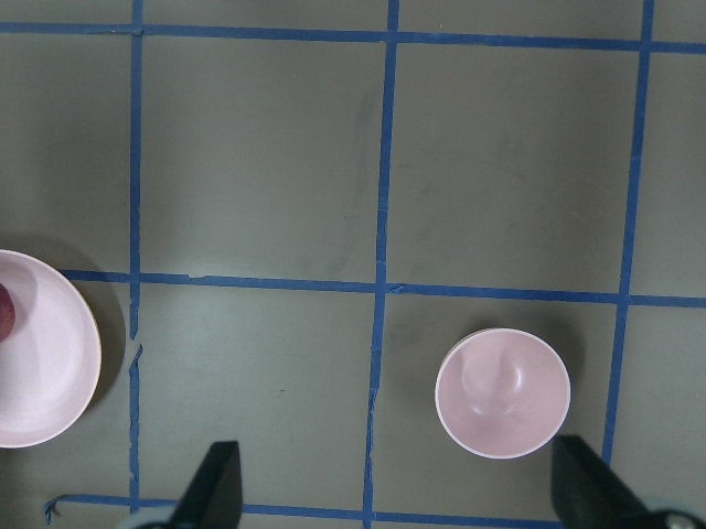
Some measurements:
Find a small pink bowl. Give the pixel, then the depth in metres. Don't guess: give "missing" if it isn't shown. (501, 391), 0.51 m
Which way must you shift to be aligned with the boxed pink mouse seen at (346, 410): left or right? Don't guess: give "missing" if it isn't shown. missing
